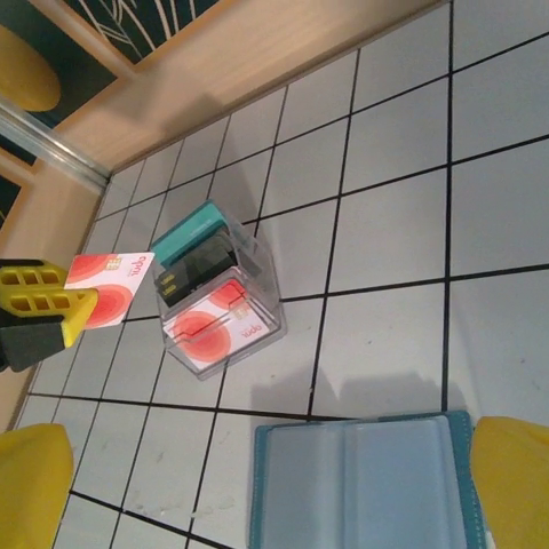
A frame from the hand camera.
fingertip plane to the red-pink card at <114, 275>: 19.8 cm
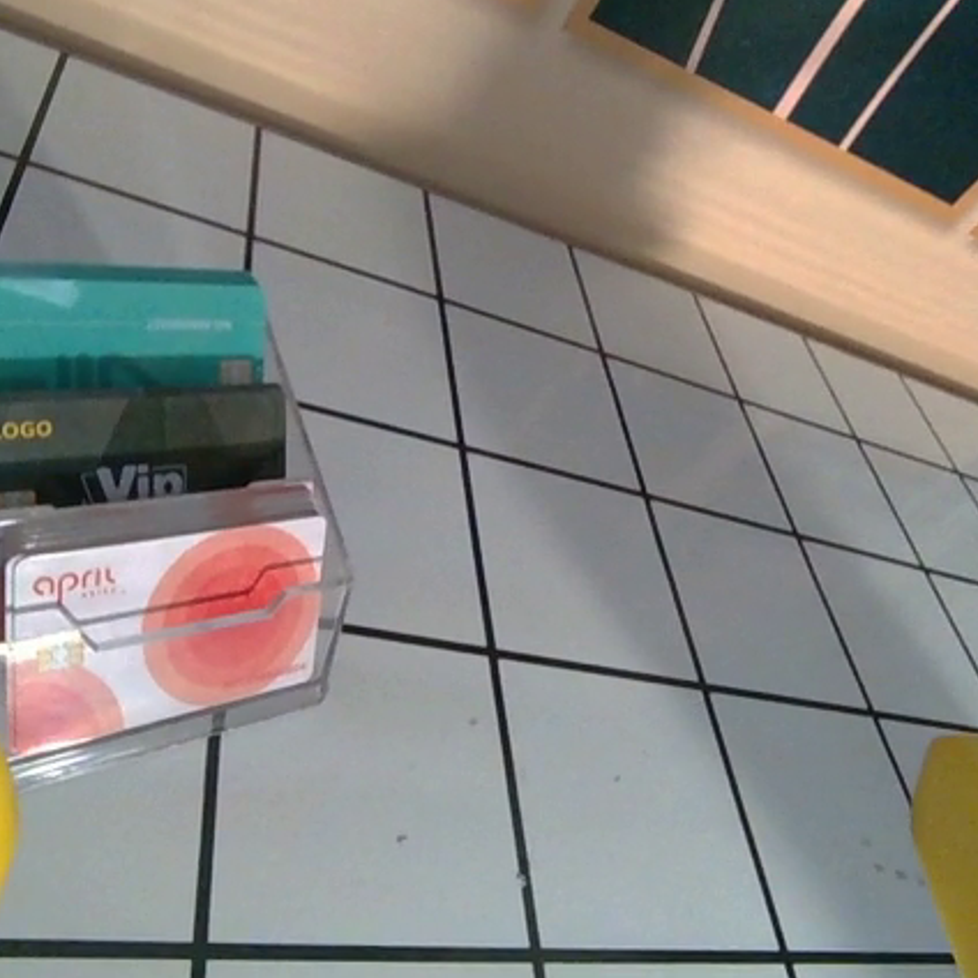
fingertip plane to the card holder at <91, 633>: 11.3 cm
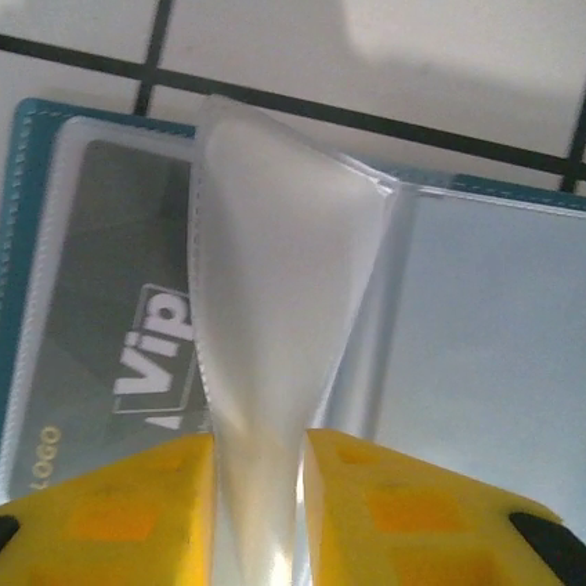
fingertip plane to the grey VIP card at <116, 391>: 2.9 cm
